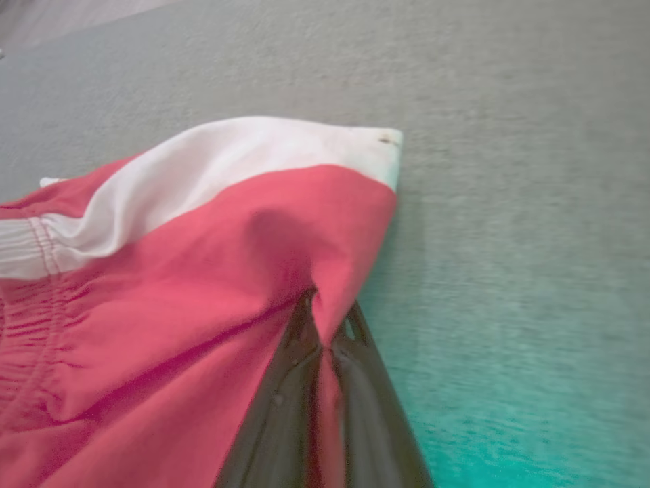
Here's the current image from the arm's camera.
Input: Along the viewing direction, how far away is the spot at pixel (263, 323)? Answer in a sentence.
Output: The spot at pixel (263, 323) lies at roughly 100 millimeters from the camera.
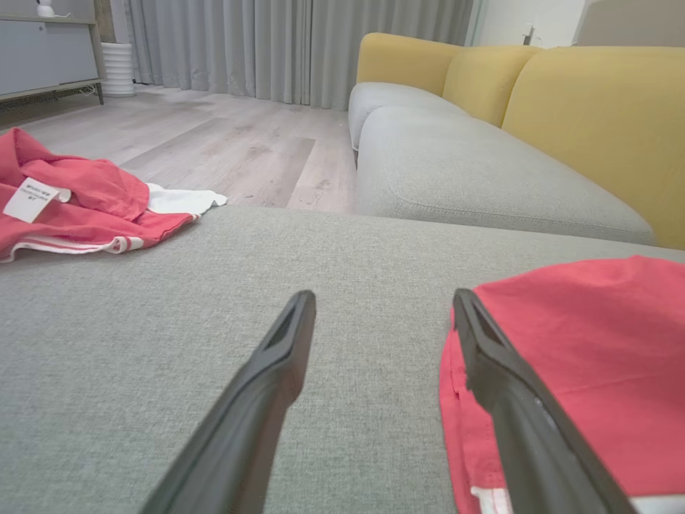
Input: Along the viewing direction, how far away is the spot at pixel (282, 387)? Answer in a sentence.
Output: The spot at pixel (282, 387) lies at roughly 77 millimeters from the camera.
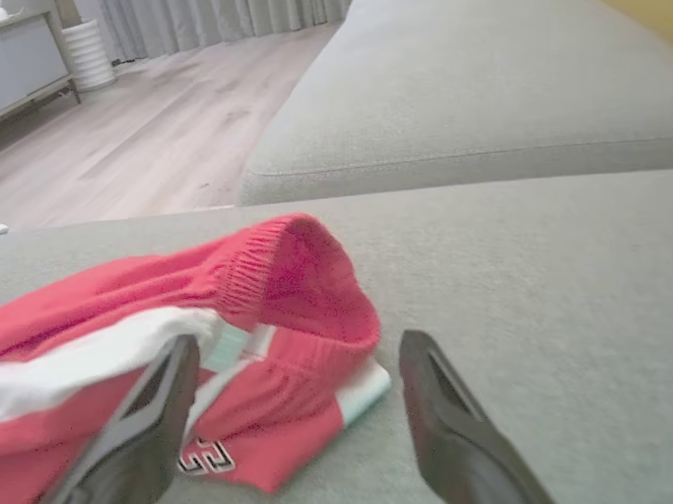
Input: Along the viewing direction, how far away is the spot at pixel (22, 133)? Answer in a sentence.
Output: The spot at pixel (22, 133) lies at roughly 2537 millimeters from the camera.
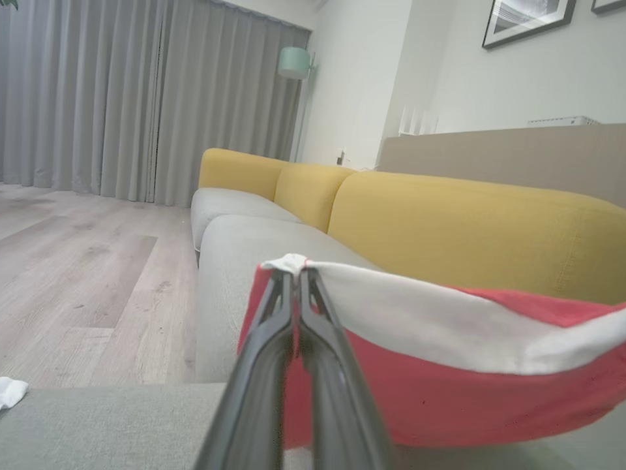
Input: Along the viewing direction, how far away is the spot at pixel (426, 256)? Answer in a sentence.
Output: The spot at pixel (426, 256) lies at roughly 967 millimeters from the camera.
